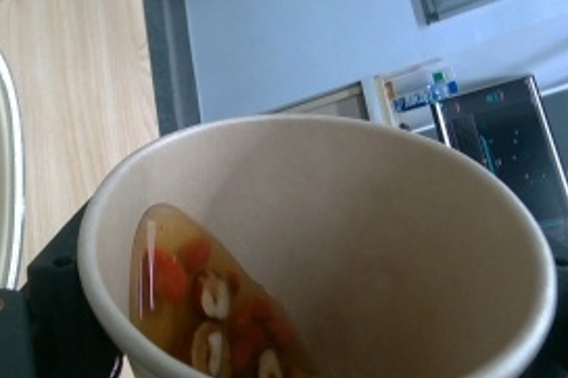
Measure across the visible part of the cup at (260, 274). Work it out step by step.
Physical span ≈ 6.9 cm
Edges: (80, 274), (554, 274)
Apparent span = 554 − 80 = 474 px
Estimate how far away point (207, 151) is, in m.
0.10
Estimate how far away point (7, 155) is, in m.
0.17
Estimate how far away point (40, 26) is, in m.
0.37
